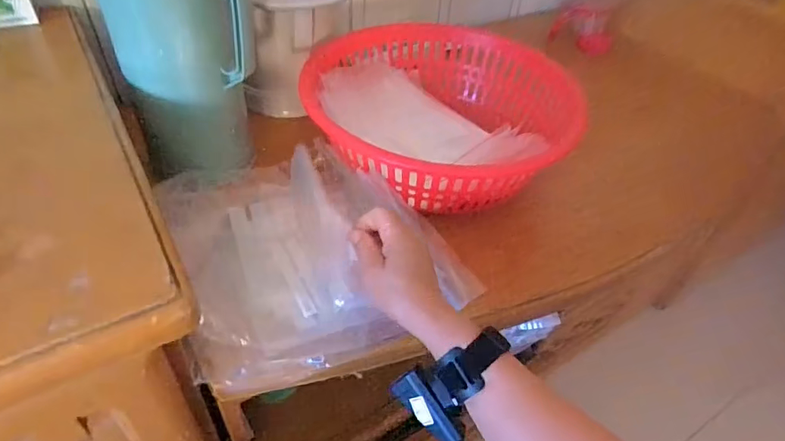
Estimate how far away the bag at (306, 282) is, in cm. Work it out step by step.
Edge pixels: (192, 361), (483, 288)
Actual size ≈ 32.9 cm
Size in the image = √((483 − 192)² + (361 − 288)²) = 300 px
Focal length ≈ 490 px
Depth = focal length × actual size ÷ size in the image = 490 × 32.9 ÷ 300 = 53.7 cm
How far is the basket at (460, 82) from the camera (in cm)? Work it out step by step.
Edge pixels: (302, 104), (588, 104)
Actual size ≈ 38.9 cm
Size in the image = 588 − 302 = 286 px
Depth = focal length × actual size ÷ size in the image = 490 × 38.9 ÷ 286 = 66.6 cm
